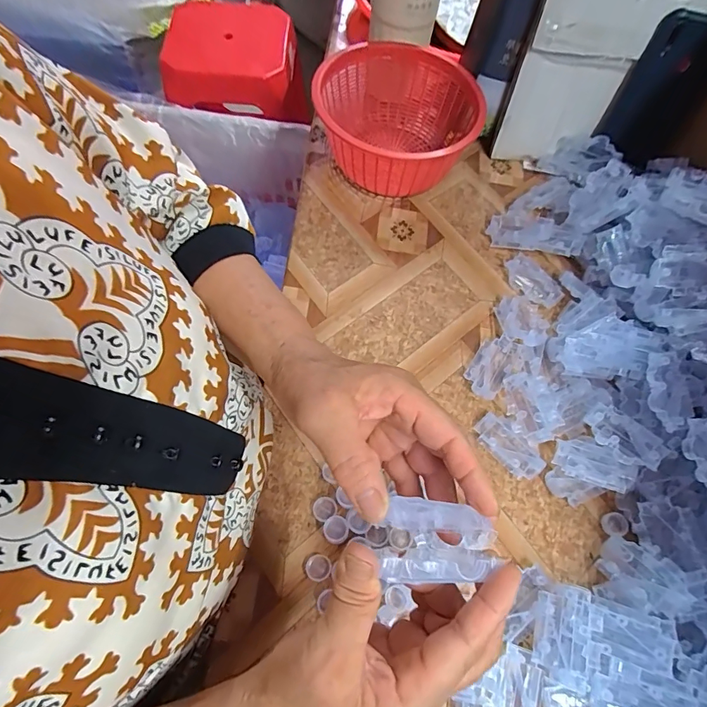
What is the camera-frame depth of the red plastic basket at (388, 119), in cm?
48.3
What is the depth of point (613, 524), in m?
0.371
